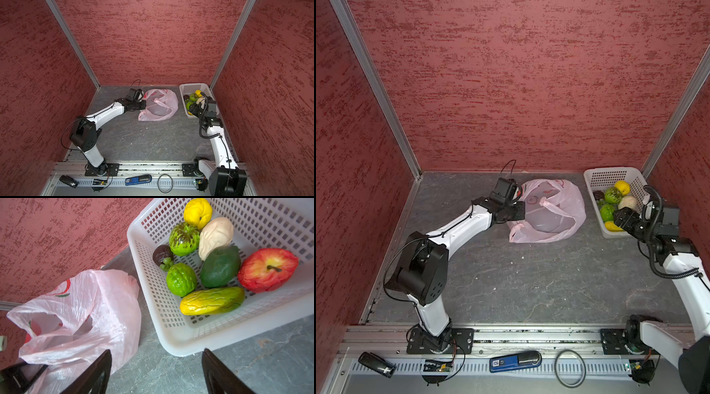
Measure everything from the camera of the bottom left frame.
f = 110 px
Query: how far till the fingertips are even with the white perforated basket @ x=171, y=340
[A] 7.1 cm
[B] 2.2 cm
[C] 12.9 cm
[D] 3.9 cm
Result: A
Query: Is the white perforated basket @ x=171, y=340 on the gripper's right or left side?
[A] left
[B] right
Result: B
